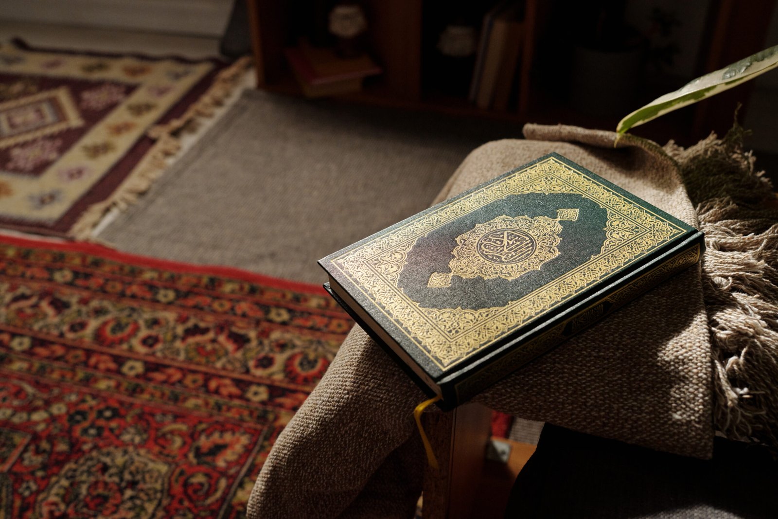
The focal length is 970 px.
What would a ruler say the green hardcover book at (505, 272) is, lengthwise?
Around 227mm long.
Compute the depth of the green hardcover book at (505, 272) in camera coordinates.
It's 618mm away.
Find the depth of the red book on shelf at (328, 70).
Somewhere near 1580mm.
